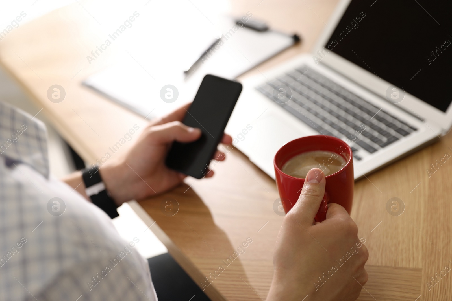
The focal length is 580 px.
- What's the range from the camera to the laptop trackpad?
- 0.726 m
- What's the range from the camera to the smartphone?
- 0.702 m
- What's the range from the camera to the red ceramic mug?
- 0.556 m
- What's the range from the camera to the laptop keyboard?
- 0.736 m
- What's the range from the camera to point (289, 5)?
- 1.033 m
